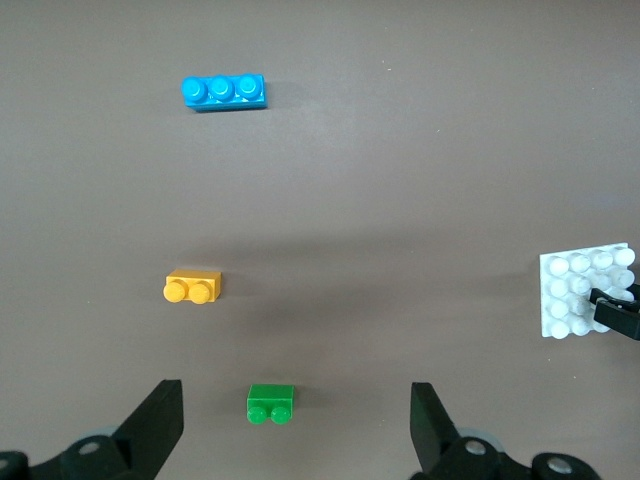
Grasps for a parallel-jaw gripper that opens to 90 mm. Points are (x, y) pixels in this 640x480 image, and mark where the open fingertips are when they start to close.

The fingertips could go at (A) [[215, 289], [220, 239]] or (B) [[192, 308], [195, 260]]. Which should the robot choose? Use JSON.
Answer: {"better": "B", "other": "finger_hits_object"}

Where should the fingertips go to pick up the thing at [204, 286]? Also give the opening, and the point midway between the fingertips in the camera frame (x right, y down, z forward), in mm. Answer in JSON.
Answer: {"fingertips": [[165, 281], [222, 287]], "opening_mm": 76, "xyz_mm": [-170, 53, 511]}

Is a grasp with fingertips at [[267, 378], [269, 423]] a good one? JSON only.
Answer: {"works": true}

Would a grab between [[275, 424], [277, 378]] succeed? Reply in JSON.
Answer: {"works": true}

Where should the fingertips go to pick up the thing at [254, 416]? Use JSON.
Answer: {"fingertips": [[241, 402], [300, 397]]}

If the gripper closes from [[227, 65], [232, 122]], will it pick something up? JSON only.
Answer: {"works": true}

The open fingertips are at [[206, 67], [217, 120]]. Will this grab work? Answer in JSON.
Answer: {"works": true}

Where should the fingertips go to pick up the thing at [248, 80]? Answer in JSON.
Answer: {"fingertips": [[225, 71], [229, 116]]}

